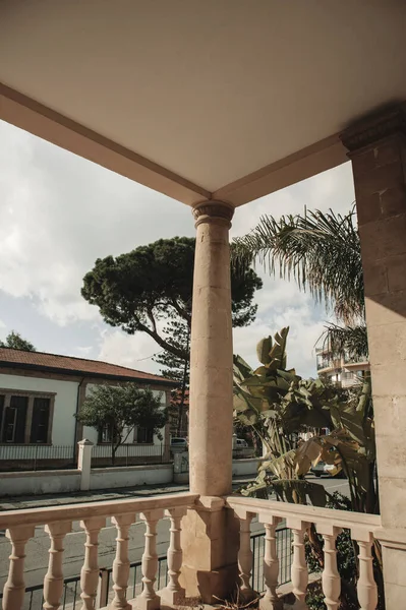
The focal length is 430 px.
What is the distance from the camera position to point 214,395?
346 cm

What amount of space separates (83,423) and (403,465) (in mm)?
16599

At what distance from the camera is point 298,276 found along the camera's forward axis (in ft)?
16.0

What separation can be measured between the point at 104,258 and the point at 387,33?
1928cm

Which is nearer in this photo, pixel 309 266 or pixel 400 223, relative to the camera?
pixel 400 223

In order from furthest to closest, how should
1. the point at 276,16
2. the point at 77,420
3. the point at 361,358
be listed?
the point at 77,420 > the point at 361,358 > the point at 276,16

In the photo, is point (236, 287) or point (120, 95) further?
point (236, 287)

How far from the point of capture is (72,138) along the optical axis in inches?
126

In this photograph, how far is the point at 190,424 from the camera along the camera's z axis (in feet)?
11.5

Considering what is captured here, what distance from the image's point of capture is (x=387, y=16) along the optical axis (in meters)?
2.25

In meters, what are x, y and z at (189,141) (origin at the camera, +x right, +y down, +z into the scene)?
(-0.10, -1.25, 3.31)

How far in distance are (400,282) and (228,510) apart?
2.12 m

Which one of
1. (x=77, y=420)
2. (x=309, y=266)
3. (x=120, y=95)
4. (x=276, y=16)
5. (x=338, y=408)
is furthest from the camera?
(x=77, y=420)

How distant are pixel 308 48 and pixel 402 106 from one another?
0.81 meters

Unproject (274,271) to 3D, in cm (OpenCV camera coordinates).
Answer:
(84, -39, 510)

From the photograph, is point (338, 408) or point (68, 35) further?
point (338, 408)

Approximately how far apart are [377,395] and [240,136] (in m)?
2.08

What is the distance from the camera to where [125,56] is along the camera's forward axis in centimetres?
253

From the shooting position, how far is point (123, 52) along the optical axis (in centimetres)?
250

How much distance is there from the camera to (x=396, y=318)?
8.24 feet

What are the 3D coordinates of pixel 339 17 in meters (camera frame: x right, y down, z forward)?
(0.72, -1.51, 2.27)

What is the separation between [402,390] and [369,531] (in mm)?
825

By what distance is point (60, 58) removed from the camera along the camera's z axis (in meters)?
2.55
